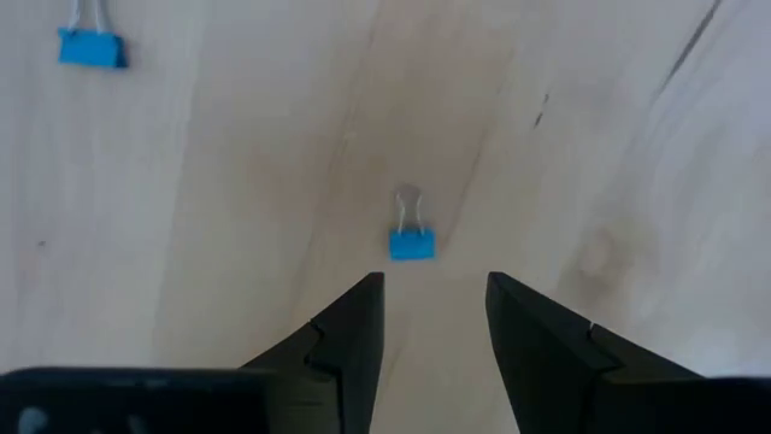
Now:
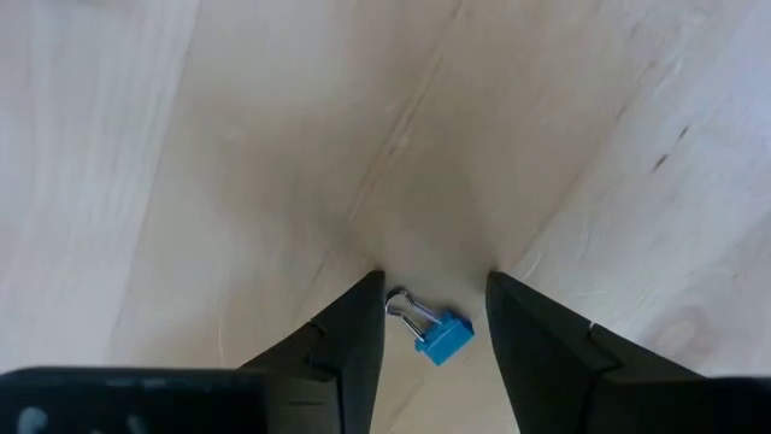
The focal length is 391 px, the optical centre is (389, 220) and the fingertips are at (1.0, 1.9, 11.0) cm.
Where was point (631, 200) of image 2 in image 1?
[526, 151]
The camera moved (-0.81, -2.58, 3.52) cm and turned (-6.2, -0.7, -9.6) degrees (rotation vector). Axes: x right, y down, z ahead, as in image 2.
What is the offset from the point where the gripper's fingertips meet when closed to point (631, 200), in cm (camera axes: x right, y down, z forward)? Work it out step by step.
Match in image 1: (526, 151)
Lens distortion: small
Without the rotation = (526, 151) rotated by (6.2, 0.7, 9.6) degrees = (548, 131)
Shift in x = 548 - 631 = -83 px
Pixels from centre = 548 - 389 = 159 px
Depth = (focal length * move right - pixels from centre * move ahead) / shift = (391 * (-0.81) - 159 * 3.52) / (-83) = (-316.71 - 559.68) / (-83) = -876.39 / (-83) = 10.6 cm
Right of the camera = (x - centre x) * depth / focal length = (631 - 389) * 10.6 / 391 = 6.6 cm
Down from the camera = (y - centre y) * depth / focal length = (200 - 220) * 10.6 / 391 = -0.5 cm
Offset = (right, down, depth) - fingertips = (6.6, -0.5, 10.6) - (1.0, 1.9, 11.0) = (5.6, -2.4, -0.4) cm
Between the fingers? no
